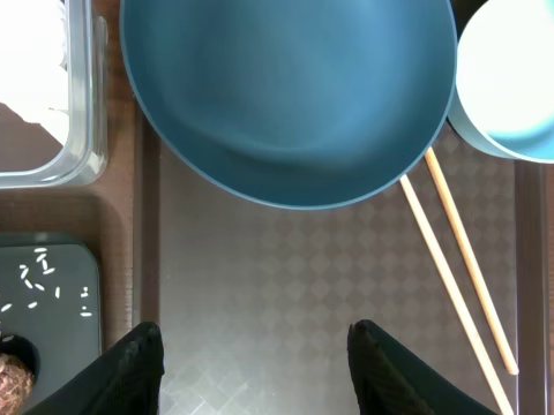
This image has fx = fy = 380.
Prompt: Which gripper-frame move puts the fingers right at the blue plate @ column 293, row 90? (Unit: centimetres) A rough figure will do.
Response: right: 3 cm, up: 3 cm and forward: 20 cm

